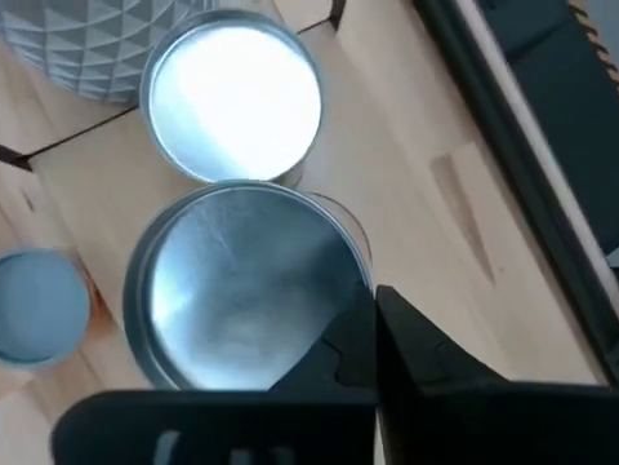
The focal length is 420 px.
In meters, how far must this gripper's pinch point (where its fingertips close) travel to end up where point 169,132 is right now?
0.10

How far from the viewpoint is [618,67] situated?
1.19 m

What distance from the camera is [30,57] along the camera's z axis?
22.3cm

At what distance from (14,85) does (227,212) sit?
0.26m

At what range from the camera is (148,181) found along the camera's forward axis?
24.7cm

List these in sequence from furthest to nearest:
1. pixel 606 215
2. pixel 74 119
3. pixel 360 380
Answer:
pixel 606 215 > pixel 74 119 > pixel 360 380

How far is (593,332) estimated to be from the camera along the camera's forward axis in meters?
0.29

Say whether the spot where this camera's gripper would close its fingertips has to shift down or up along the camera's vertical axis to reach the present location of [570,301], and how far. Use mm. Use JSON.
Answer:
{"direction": "down", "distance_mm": 33}

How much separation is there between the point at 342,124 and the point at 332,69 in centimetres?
3.5

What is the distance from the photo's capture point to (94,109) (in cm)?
29.3

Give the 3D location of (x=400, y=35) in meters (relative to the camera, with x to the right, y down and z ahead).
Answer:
(0.068, -0.148, 0.312)

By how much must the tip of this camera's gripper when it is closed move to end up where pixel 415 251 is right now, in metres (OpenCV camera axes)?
(0.051, -0.007, 0.149)

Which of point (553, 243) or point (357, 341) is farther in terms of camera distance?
point (553, 243)

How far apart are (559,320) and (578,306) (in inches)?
0.69

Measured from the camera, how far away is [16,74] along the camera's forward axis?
0.29m

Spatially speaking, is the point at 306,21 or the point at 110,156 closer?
the point at 110,156

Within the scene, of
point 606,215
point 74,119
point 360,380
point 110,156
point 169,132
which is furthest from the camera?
point 606,215

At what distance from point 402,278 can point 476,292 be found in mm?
82

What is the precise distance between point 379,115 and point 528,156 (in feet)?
0.40

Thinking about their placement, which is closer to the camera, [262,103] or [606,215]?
[262,103]

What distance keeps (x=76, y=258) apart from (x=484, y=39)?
32.5 cm

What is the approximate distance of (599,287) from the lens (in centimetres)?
29.7

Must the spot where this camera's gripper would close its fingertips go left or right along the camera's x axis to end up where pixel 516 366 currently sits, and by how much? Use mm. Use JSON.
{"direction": "right", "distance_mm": 138}

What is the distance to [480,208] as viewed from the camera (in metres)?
0.31

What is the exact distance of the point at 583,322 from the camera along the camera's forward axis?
301 millimetres

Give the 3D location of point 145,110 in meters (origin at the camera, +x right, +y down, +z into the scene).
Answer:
(-0.060, -0.044, 0.154)

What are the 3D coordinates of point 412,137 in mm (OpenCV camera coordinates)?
(76, -70, 307)
